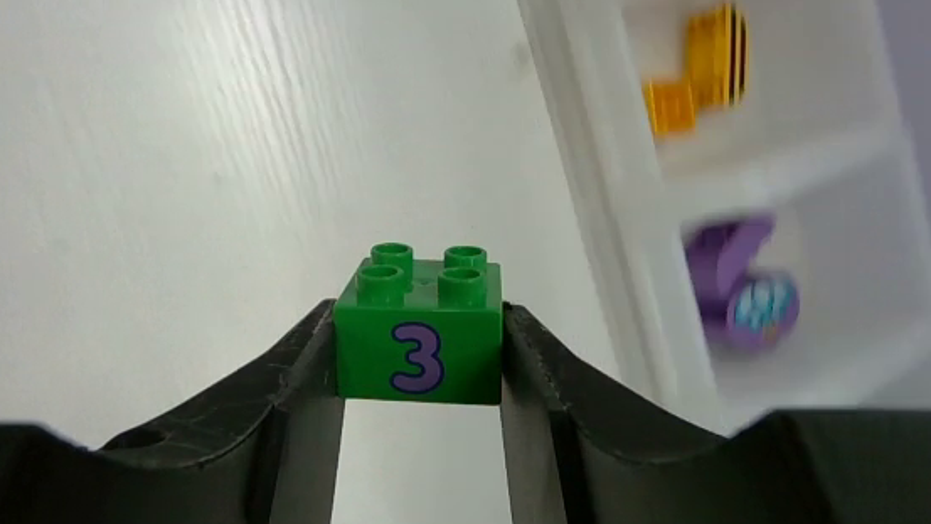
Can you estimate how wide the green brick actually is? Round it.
3 cm
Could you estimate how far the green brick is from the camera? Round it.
12 cm
